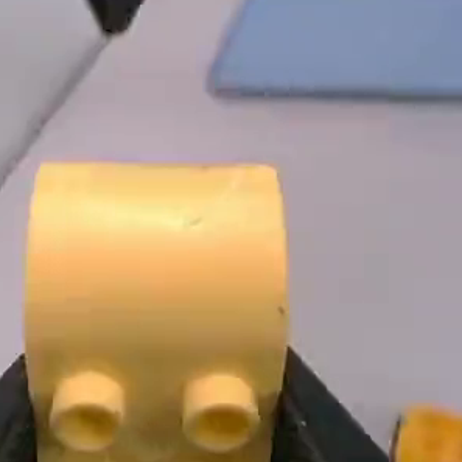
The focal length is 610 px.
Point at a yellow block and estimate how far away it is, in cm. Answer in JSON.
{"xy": [159, 308], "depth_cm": 7.2}
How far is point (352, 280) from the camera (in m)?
0.457
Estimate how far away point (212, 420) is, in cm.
7.2
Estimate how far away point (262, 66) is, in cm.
68.4
